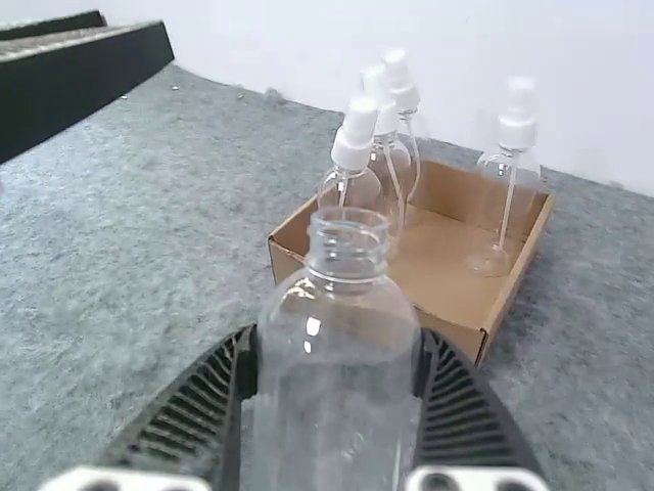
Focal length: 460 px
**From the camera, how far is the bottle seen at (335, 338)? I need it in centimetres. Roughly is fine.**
Depth: 12 cm.

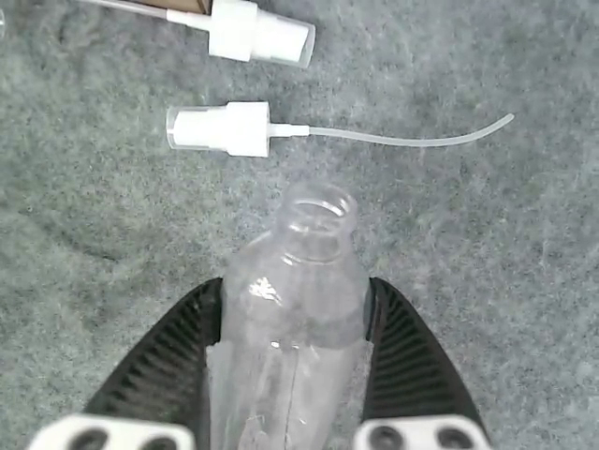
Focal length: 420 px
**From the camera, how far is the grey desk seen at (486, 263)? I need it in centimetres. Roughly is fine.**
Depth: 22 cm.

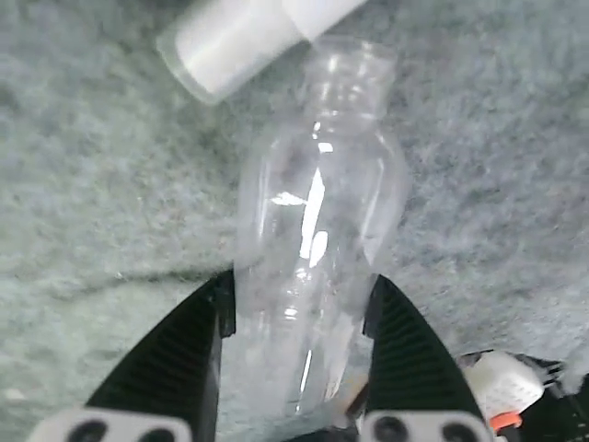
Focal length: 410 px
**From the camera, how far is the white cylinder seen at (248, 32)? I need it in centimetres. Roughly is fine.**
Depth: 9 cm.

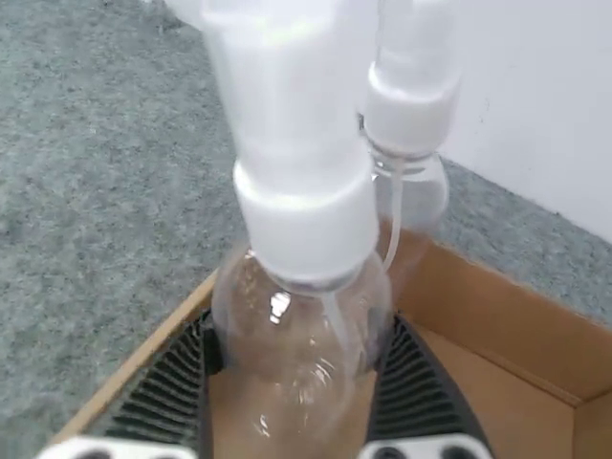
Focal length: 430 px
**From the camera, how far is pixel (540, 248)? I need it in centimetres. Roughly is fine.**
Depth: 26 cm.

